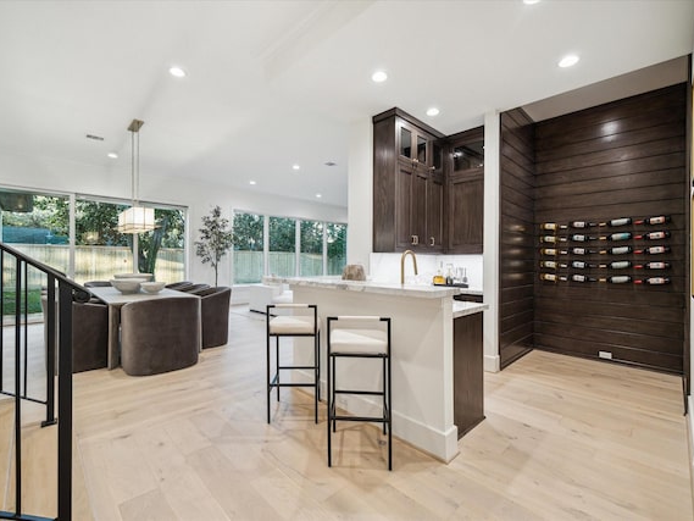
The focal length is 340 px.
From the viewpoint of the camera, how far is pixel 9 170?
17.9 feet

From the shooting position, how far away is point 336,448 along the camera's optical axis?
211 cm

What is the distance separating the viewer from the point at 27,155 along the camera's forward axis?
5.62 metres

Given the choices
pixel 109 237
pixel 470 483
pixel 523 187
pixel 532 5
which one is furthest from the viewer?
pixel 109 237

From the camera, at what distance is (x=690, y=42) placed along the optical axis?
8.37ft

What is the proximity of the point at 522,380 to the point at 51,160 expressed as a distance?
7.91 m

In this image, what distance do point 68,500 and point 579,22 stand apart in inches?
151

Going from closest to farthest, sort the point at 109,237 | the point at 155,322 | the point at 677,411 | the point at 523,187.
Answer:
the point at 677,411 < the point at 155,322 < the point at 523,187 < the point at 109,237

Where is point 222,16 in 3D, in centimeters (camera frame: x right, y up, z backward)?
(-91, 178, -246)

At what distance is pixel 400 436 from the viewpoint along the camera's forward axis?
7.38 feet

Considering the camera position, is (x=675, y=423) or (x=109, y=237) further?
(x=109, y=237)

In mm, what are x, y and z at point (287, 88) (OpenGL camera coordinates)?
(-571, 1632, -3216)

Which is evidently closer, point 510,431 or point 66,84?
point 510,431

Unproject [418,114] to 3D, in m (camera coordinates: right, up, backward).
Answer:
(0.79, 1.61, -3.76)

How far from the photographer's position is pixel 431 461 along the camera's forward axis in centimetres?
202

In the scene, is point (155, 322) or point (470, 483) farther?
point (155, 322)

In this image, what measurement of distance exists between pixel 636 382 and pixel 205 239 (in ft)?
24.6

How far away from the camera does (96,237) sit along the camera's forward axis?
21.1 ft

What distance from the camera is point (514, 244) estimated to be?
3.98 m

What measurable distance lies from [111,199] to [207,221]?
5.98 ft

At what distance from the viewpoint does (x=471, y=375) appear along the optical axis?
2.39 m

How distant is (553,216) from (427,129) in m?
1.91

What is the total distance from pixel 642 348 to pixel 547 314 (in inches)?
36.7
